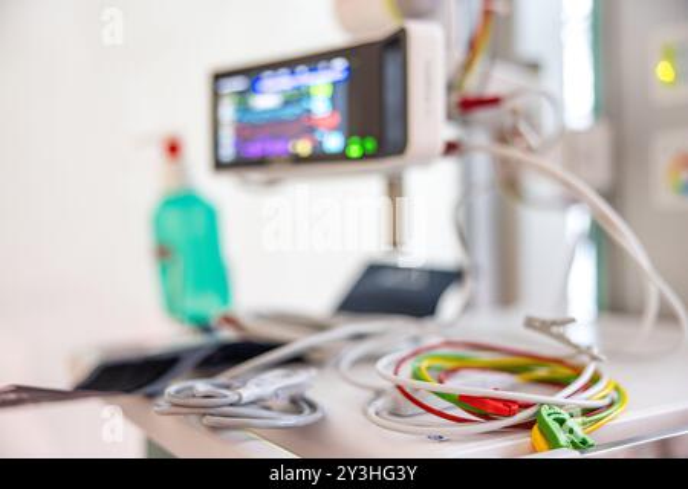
### How far would I have to move to get from the cable bundle at [493, 405] to the patient monitor at [335, 107] in a straight line?
0.43 meters

### Estimate depth: the cable bundle at [493, 405].
0.88 meters

### What is the depth value of the teal sanitizer bottle?
1.43 meters

### What is the depth value of the coiled white cable at [454, 431]?
0.86 meters

### How far is the patient monitor from me, looking through this camera?
1.19 meters

### Estimate the camera's range to pixel [129, 142].
1.56 meters

